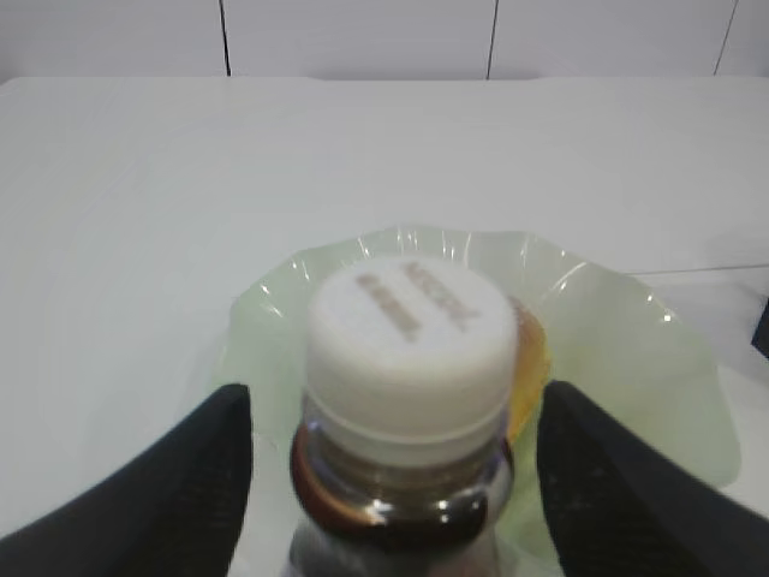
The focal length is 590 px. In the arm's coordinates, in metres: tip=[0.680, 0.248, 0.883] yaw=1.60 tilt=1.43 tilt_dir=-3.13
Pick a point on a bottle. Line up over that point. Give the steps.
Bottle: pixel (401, 459)
Going straight down, the gripper lands at: (396, 424)
Gap right in the picture ≈ -0.002 m
Gap up in the picture ≈ -0.030 m
Picture right, in the arm's axes = (cos(yaw), sin(yaw)) = (cos(1.60), sin(1.60)) = (-0.029, 1.000)
Picture up, in the arm's axes = (-sin(yaw), cos(yaw)) = (-1.000, -0.029)
Move = gap right × picture right + gap up × picture up = -0.002 × (-0.029, 1.000) + (-0.030) × (-1.000, -0.029) = (0.030, -0.001) m
Goal = tip + move = (0.680, 0.248) + (0.030, -0.001) = (0.710, 0.247) m
Distance to move = √(0.030² + (-0.001)²) = 0.030 m
Lined up before the move (within 0.02 m)? 0.030 ≥ 0.02, so no
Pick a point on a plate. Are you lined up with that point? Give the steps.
Plate: pixel (620, 345)
Going straight down, the gripper lands at: (396, 424)
Gap right in the picture ≈ 0.120 m
Gap up in the picture ≈ 0.150 m
Picture right, in the arm's axes = (cos(yaw), sin(yaw)) = (cos(1.60), sin(1.60)) = (-0.029, 1.000)
Picture up, in the arm's axes = (-sin(yaw), cos(yaw)) = (-1.000, -0.029)
Move = gap right × picture right + gap up × picture up = 0.120 × (-0.029, 1.000) + 0.150 × (-1.000, -0.029) = (-0.153, 0.116) m
Goal = tip + move = (0.680, 0.248) + (-0.153, 0.116) = (0.527, 0.364) m
Distance to move = √((-0.153)² + 0.116²) = 0.192 m
Lined up (within 0.02 m)? 0.192 ≥ 0.02, so no
